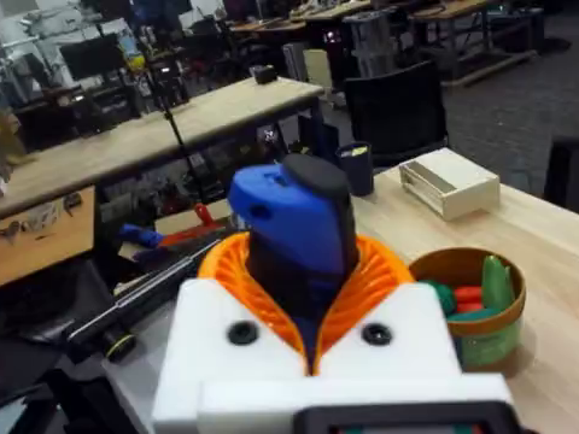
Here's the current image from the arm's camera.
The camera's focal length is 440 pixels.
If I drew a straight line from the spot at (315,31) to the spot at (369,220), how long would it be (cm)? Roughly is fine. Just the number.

359

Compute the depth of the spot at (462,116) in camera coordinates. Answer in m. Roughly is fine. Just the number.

3.37

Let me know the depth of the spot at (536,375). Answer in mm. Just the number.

508

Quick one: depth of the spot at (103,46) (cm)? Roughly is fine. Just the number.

349

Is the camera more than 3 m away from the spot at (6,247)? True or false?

False

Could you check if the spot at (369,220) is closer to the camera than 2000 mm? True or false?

True

